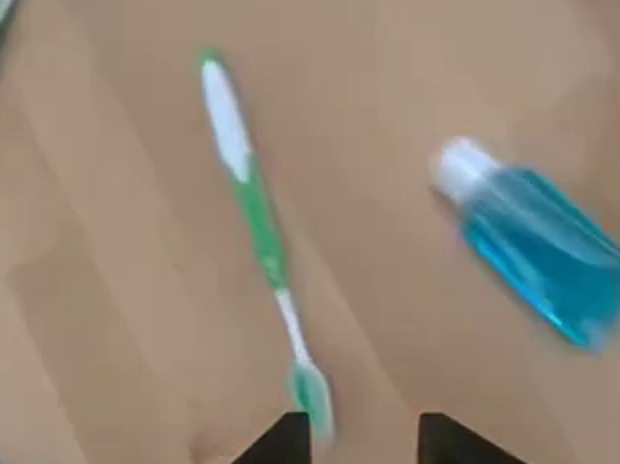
[INFO] width of the white cap at 463,165 (centimetres): 2.4
[INFO] the green toothbrush at 311,395 range from camera (centimetres): 26.6
[INFO] the blue bottle at 561,263 depth (centimetres): 24.2
